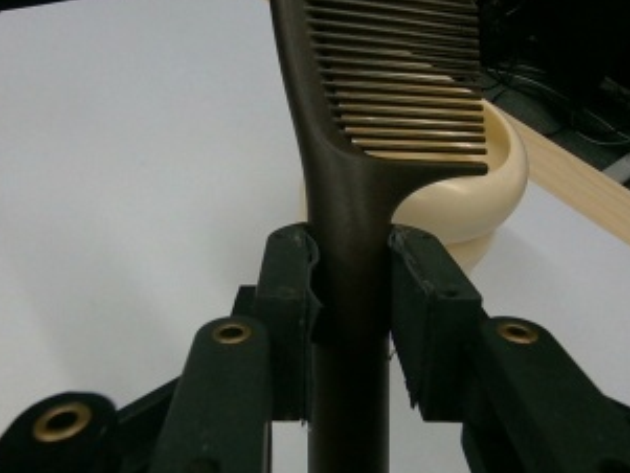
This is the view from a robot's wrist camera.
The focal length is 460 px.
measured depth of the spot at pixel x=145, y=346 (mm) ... 224
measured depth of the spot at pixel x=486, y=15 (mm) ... 1744
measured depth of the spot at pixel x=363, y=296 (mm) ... 91
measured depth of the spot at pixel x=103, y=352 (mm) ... 220
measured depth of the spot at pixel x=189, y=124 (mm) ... 339
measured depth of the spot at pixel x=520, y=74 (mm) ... 1784
